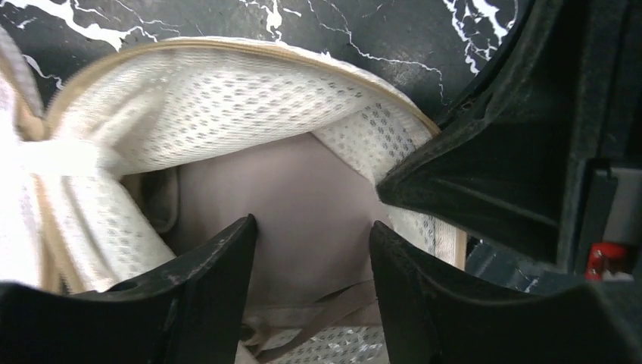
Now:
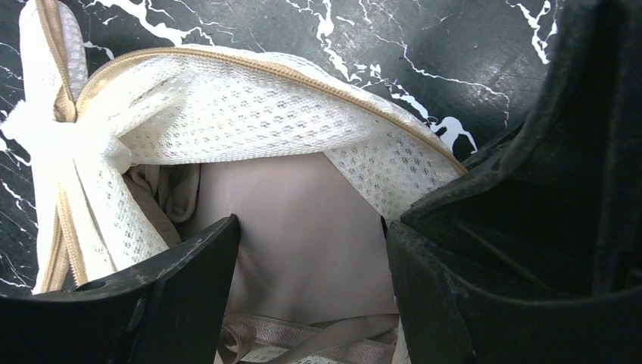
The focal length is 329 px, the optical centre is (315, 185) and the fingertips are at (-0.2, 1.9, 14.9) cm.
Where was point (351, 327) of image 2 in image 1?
[354, 296]
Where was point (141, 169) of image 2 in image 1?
[124, 181]
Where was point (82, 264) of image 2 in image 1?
[79, 276]
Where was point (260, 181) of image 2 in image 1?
[251, 173]
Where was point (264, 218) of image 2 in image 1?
[264, 209]
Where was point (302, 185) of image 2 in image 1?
[295, 168]
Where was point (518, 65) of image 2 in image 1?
[445, 43]
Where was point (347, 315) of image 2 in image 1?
[350, 282]
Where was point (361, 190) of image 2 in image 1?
[352, 163]
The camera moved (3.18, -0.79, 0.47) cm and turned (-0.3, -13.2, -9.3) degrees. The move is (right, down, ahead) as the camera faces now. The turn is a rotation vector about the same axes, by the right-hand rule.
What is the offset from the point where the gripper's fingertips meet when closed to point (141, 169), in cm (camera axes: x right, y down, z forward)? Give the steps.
Same point in image 1: (124, 181)
Lens distortion: small
With the camera's turn undone = (124, 181) rotated by (0.3, 13.2, 9.3) degrees = (217, 158)
Parallax in x = 217 - 141 = 76 px
Pixels from centre = 217 - 315 = -98 px
Depth = (focal length × move right - pixels from centre × move ahead) / parallax = (329 × 3.18 - (-98) × 0.47) / 76 = (1046.22 - (-46.06)) / 76 = 1092.28 / 76 = 14.4 cm
Right of the camera = (x - centre x) × depth / focal length = (141 - 315) × 14.4 / 329 = -7.6 cm
Down from the camera = (y - centre y) × depth / focal length = (169 - 185) × 14.4 / 329 = -0.7 cm
Offset = (right, down, depth) - fingertips = (-7.6, -0.7, 14.4) - (-0.2, 1.9, 14.9) = (-7.4, -2.6, -0.5) cm
Between the fingers? no
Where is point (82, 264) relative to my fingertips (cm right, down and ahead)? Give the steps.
Same point in image 1: (79, 276)
Lens distortion: small
With the camera's turn undone = (79, 276) rotated by (0.3, 13.2, 9.3) degrees = (170, 234)
Parallax in x = 170 - 82 = 88 px
Pixels from centre = 170 - 315 = -145 px
Depth = (focal length × move right - pixels from centre × move ahead) / parallax = (329 × 3.18 - (-145) × 0.47) / 88 = (1046.22 - (-68.15)) / 88 = 1114.37 / 88 = 12.7 cm
Right of the camera = (x - centre x) × depth / focal length = (82 - 315) × 12.7 / 329 = -9.0 cm
Down from the camera = (y - centre y) × depth / focal length = (264 - 185) × 12.7 / 329 = 3.0 cm
Offset = (right, down, depth) - fingertips = (-9.0, 3.0, 12.7) - (-0.2, 1.9, 14.9) = (-8.8, 1.1, -2.2) cm
Between the fingers? no
